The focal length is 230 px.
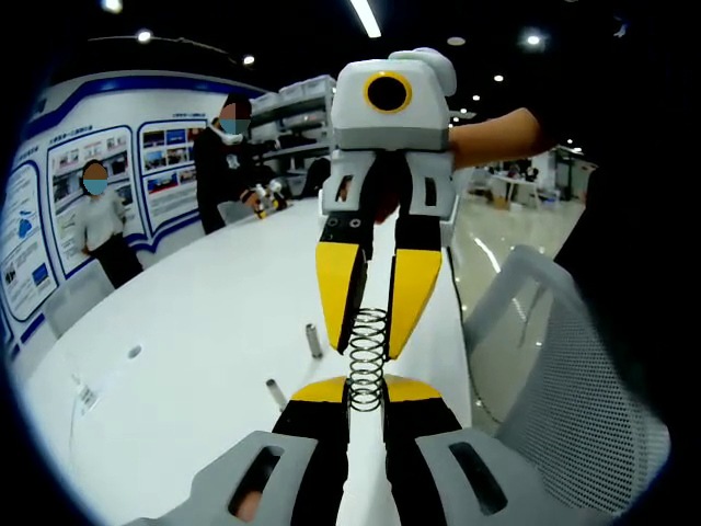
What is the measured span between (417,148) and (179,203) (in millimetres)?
2592

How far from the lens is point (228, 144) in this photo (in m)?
1.105

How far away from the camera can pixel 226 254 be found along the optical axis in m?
0.754

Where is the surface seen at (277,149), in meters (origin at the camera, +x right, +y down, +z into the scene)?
(-0.842, -1.253, 2.109)

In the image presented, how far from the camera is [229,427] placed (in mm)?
202

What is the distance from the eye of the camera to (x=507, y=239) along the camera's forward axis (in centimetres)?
254.8

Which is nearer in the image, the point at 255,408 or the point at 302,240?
the point at 255,408

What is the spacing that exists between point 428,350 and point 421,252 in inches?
10.17

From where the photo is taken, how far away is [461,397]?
232 mm

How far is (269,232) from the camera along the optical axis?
0.959m

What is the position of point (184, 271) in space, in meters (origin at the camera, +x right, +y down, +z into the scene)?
(-0.609, 0.009, 0.651)

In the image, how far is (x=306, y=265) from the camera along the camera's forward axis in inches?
24.21

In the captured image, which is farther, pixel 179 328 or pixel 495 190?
pixel 495 190

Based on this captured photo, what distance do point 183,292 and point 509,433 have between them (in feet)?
2.508

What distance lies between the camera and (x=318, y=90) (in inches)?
72.33

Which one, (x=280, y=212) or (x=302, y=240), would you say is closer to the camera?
(x=302, y=240)

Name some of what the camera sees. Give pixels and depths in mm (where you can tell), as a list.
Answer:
- pin (313, 340): 302 mm
- spring (368, 340)

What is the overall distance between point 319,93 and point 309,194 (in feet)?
3.616
